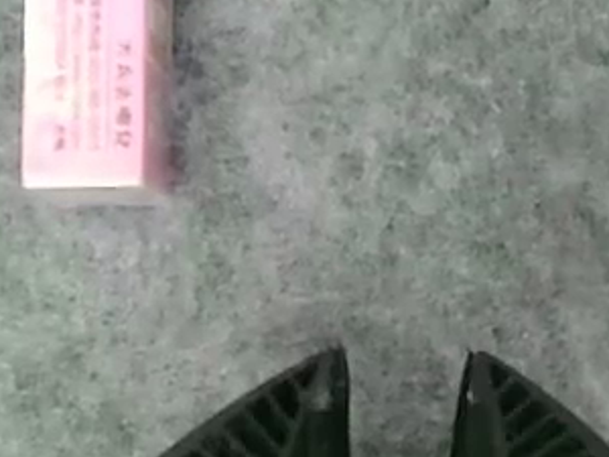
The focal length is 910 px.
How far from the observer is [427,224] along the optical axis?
0.450 feet

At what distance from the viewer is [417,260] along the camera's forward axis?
0.449 feet

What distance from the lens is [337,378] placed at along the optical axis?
0.396ft

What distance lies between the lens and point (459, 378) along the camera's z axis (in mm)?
136

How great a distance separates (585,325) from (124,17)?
80 millimetres

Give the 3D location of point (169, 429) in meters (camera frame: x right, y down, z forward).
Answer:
(-0.019, 0.029, 0.136)

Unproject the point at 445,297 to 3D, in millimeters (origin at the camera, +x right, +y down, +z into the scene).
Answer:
(21, 10, 136)

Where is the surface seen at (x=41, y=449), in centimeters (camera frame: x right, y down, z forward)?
(-3.7, 3.1, 13.6)

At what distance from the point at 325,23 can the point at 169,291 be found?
1.81 inches

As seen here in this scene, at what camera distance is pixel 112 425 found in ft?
0.445

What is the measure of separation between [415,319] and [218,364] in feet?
0.097

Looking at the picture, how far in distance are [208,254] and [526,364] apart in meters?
0.050

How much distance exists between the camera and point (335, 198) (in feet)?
0.451

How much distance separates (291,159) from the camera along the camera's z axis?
0.138 meters

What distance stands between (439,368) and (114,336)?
0.155 ft

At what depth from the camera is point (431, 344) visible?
13.6 cm

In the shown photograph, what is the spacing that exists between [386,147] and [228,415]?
0.157ft

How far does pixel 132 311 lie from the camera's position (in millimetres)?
137
